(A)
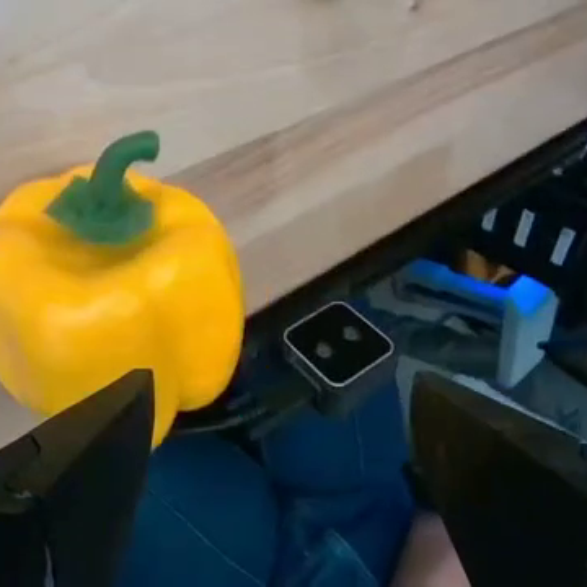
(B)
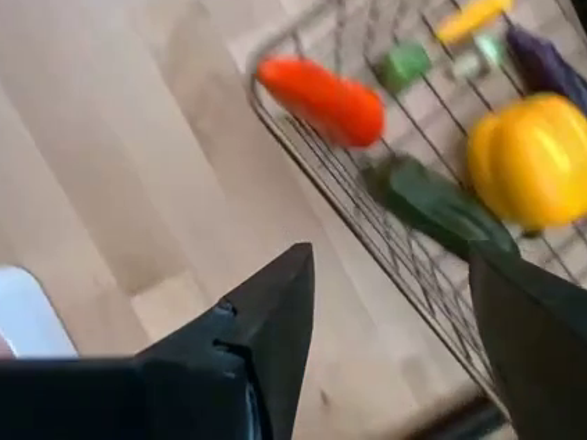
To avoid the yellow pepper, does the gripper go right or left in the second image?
Left
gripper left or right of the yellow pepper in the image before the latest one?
Right
